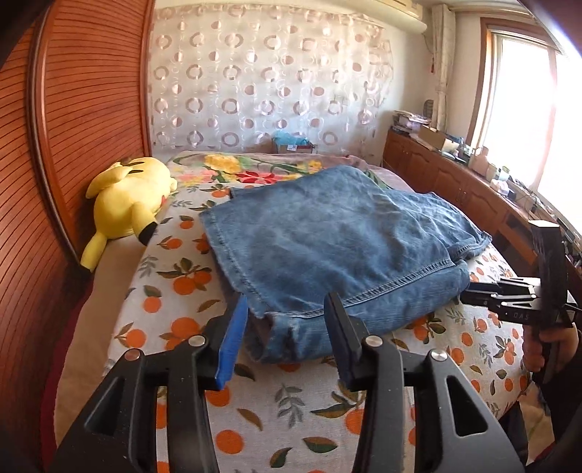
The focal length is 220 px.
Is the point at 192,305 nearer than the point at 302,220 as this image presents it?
Yes

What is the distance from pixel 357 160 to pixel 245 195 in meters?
1.31

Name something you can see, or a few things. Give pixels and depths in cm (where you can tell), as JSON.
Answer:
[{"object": "headboard", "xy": [73, 109]}, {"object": "pants", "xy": [335, 247], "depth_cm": 23.2}, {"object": "yellow plush toy", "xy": [127, 193], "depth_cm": 46.7}, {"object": "orange-print bedspread", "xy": [175, 298], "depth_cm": 19.6}]

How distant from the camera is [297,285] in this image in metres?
0.19

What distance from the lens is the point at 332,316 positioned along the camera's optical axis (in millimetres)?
96

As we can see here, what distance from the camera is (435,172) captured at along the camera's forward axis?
1386 mm

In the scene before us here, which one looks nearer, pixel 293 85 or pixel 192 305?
pixel 192 305

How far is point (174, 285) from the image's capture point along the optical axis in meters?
0.21

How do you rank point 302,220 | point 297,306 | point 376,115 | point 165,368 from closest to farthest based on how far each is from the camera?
point 165,368
point 297,306
point 302,220
point 376,115

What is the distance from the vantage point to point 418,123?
1546mm

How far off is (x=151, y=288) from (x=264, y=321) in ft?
0.43

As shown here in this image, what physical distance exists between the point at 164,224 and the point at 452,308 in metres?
0.40

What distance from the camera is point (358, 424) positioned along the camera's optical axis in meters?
0.12

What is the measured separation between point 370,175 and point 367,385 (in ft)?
4.44

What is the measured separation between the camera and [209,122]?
1.63 m

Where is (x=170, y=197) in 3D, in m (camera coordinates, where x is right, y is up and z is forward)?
(-0.391, 0.160, 0.680)

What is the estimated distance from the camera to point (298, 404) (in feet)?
0.45

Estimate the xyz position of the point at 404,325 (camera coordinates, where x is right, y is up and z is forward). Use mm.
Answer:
(121, -82, 195)
